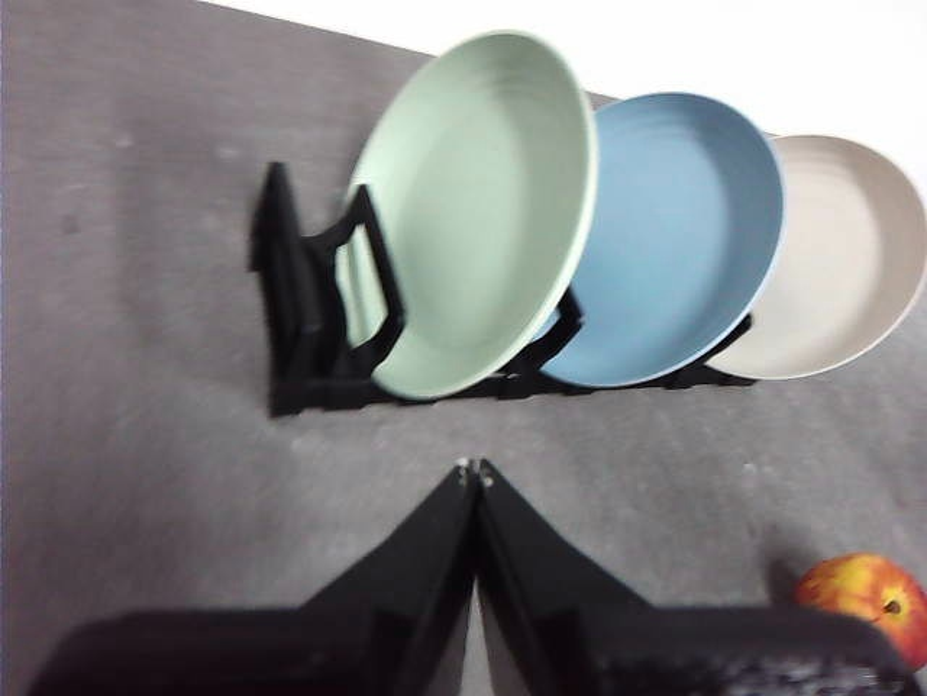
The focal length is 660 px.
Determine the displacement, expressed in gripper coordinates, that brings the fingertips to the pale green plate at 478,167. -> right 0.2 cm, then up 3.7 cm, then forward 27.8 cm
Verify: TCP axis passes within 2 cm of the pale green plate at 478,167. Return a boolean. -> false
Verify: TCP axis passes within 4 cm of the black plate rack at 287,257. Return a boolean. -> false
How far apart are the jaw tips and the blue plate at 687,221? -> approximately 33.7 cm
